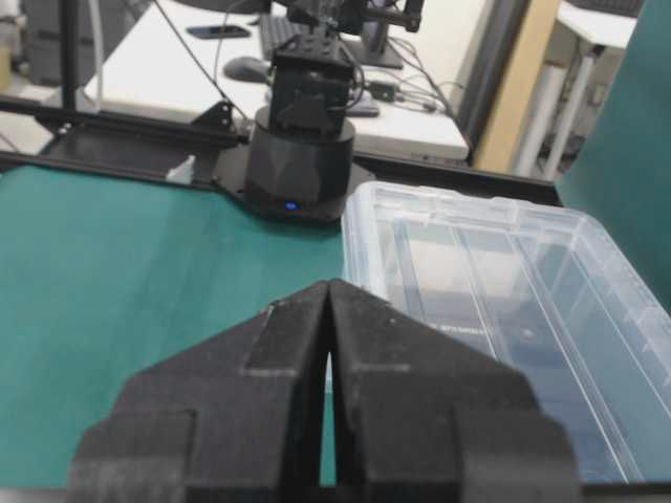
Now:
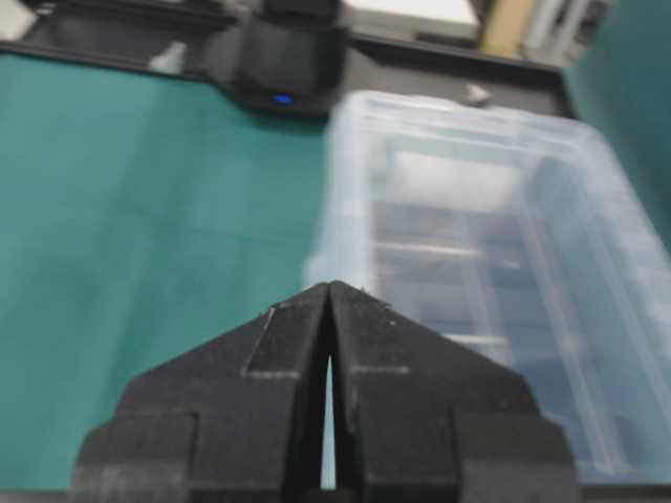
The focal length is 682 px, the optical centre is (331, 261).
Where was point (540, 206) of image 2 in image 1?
[547, 293]
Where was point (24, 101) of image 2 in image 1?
[43, 207]
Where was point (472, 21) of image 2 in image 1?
[463, 145]
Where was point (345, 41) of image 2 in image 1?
[350, 153]
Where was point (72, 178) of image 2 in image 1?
[88, 274]
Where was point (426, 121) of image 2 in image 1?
[434, 207]
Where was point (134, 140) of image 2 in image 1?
[148, 242]
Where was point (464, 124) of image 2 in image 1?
[470, 210]
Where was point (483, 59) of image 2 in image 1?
[478, 174]
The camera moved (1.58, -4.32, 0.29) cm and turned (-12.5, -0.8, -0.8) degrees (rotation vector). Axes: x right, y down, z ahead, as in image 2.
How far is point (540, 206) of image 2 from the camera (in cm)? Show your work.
In image 1: (547, 293)
Lens distortion: small
Corrected for the turn = (547, 293) rotated by (12.5, 0.8, 0.8) degrees = (561, 146)
Parallax in y = 146 - 206 = -60 px
Pixels from centre = 146 - 261 = -115 px
Depth = (focal length · move down - pixels from centre · move ahead) / parallax = (682 · (-4.32) - (-115) · 0.29) / (-60) = (-2946.24 - (-33.35)) / (-60) = -2912.89 / (-60) = 48.5 cm
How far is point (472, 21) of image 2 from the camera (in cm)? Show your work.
In image 1: (463, 145)
Lens distortion: small
Corrected for the turn = (463, 145) rotated by (12.5, 0.8, 0.8) degrees = (485, -15)
Parallax in y = -15 - 21 = -36 px
Pixels from centre = -15 - 261 = -276 px
Depth = (focal length · move down - pixels from centre · move ahead) / parallax = (682 · (-4.32) - (-276) · 0.29) / (-36) = (-2946.24 - (-80.04)) / (-36) = -2866.2 / (-36) = 79.6 cm
